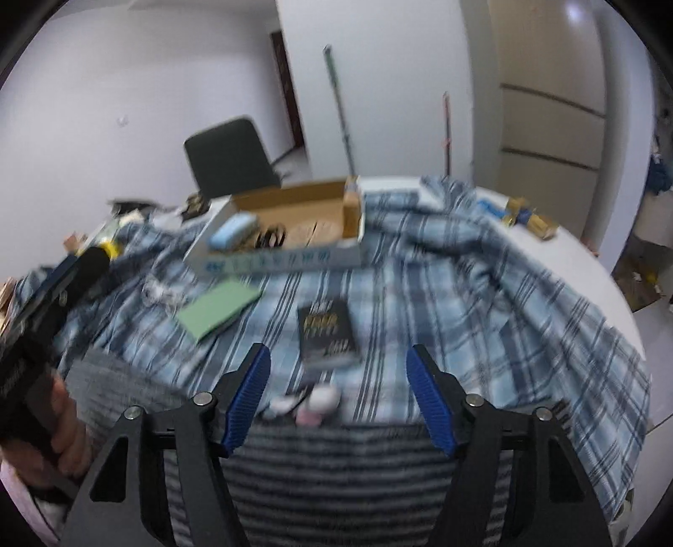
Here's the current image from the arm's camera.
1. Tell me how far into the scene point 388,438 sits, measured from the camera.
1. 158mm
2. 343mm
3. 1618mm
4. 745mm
1. 158mm
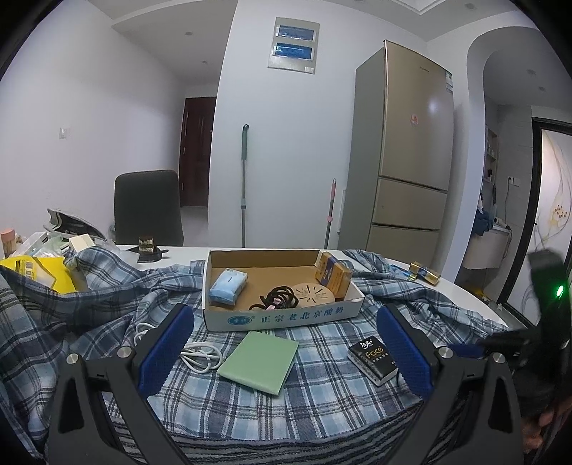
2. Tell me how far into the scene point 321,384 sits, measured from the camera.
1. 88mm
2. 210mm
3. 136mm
2. 210mm
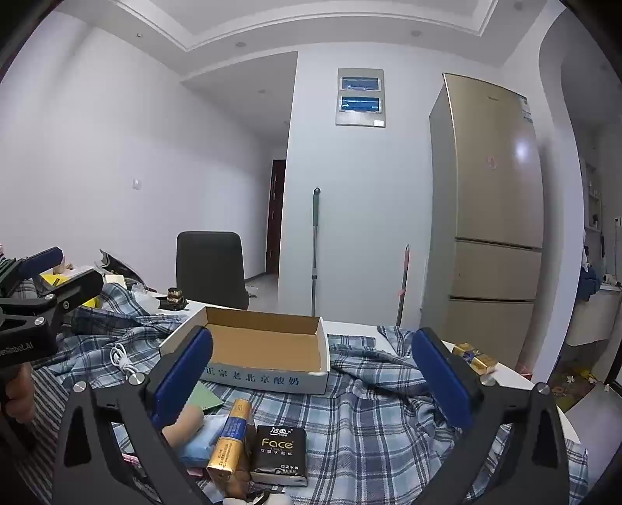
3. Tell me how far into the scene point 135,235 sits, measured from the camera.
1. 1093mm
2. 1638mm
2. 1638mm
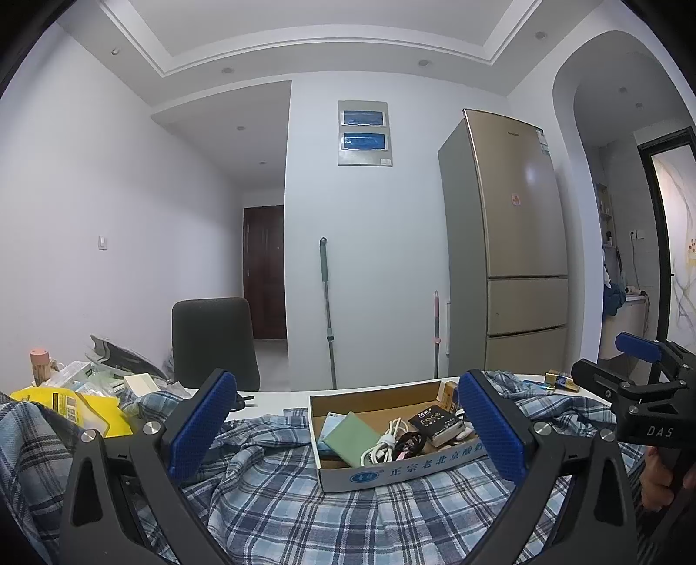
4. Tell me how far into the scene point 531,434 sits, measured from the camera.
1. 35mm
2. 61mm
2. 61mm
